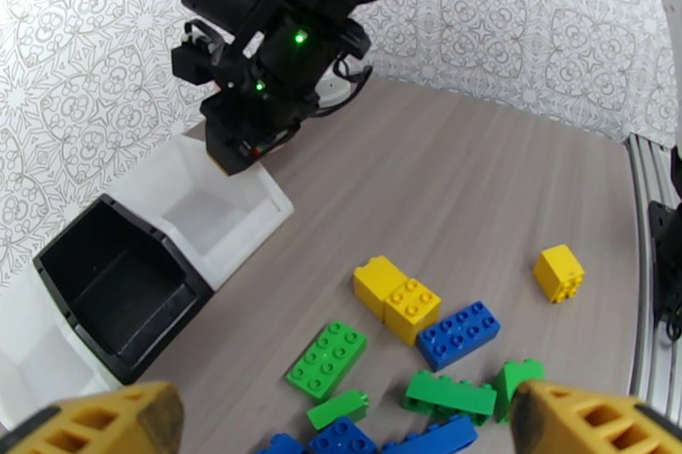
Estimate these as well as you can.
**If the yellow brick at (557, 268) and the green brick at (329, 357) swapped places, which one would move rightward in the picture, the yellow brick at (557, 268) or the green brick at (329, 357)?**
The green brick.

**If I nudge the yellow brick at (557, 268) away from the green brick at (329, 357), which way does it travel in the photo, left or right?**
Right.

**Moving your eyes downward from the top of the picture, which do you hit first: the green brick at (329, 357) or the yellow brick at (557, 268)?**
The yellow brick.

